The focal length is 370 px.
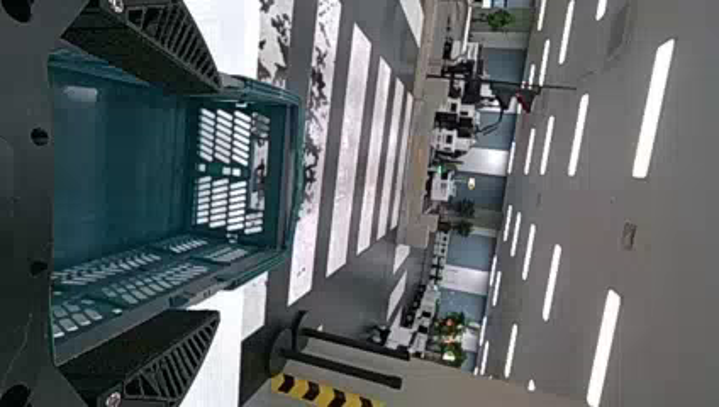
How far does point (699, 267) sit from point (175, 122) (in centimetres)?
330.7

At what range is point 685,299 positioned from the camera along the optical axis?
2.570 metres

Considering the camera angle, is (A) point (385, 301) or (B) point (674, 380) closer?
(B) point (674, 380)

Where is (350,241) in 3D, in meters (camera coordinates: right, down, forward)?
(-0.101, 0.425, 3.930)

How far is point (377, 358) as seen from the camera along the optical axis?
10.240 feet

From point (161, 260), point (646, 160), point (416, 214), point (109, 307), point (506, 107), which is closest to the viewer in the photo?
point (109, 307)

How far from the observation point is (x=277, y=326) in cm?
256.3

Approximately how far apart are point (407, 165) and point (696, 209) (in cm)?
452.2

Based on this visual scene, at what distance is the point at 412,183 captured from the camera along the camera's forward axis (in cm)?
708.7

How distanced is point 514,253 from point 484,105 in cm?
449.2

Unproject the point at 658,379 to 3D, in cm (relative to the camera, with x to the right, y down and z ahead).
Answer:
(225.2, 133.7, 274.5)

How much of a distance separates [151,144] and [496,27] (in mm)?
15429

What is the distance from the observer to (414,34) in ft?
18.333

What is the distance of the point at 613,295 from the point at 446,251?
11200 mm

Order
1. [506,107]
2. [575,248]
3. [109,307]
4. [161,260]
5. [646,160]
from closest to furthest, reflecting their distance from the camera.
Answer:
[109,307] < [161,260] < [646,160] < [575,248] < [506,107]

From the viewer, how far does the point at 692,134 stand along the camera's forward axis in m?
2.795

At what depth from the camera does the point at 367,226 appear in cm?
452.8

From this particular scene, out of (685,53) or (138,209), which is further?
(685,53)

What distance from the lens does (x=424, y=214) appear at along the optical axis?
29.123 ft

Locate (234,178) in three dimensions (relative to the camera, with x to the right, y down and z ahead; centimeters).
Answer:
(-16.1, -3.0, 47.6)

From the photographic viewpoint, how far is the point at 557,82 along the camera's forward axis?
309.85 inches

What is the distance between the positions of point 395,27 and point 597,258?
3654mm

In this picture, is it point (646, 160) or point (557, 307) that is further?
point (557, 307)
